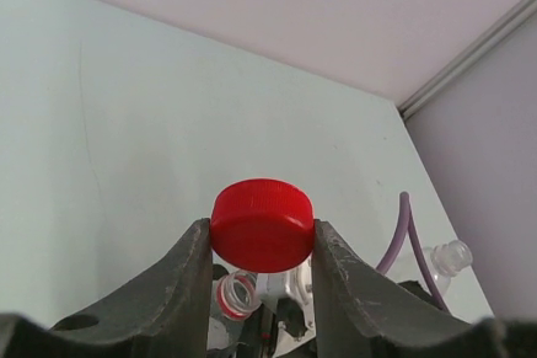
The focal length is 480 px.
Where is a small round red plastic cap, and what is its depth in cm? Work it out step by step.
Pixel: (261, 218)
Edge pixels: (210, 225), (313, 225)
Size in pixels = 313 - 210 = 103 px
Physical size ≈ 3.0 cm
Depth = focal length · physical size / size in pixels = 480 · 3.0 / 103 = 14.0 cm
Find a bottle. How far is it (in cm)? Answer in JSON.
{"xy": [446, 260], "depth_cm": 44.9}
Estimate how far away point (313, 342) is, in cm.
35.9
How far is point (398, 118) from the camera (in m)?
1.029
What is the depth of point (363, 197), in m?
0.783
